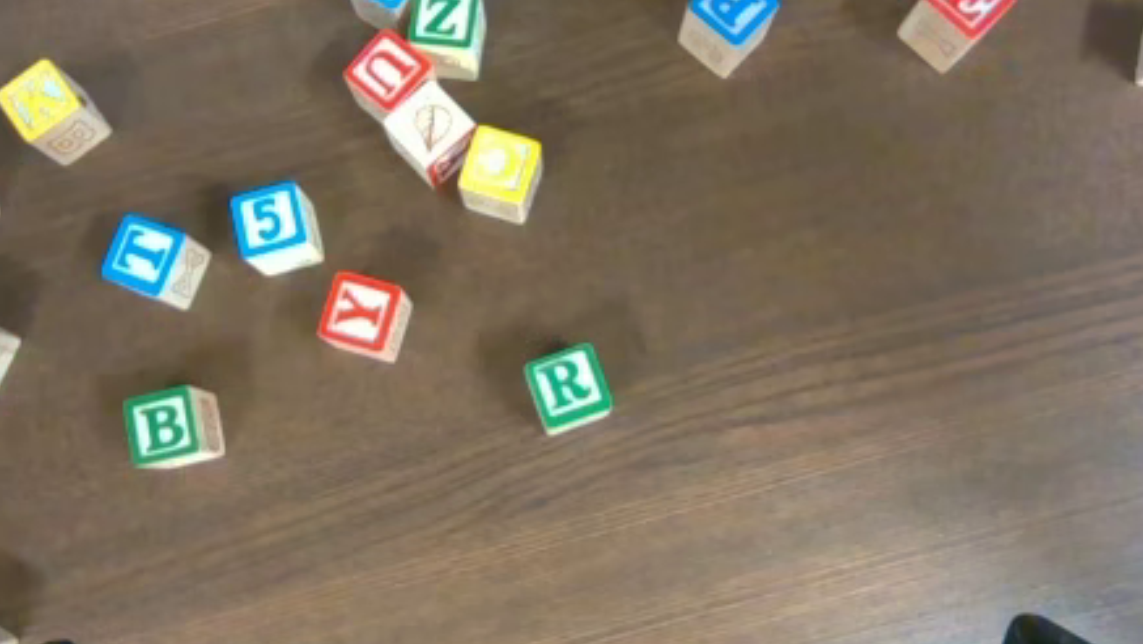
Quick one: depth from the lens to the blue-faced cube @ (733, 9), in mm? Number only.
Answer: 376
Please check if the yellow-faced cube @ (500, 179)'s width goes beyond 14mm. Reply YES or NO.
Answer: YES.
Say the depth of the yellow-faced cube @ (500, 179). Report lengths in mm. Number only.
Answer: 372
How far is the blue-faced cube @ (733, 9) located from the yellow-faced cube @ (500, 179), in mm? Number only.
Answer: 129
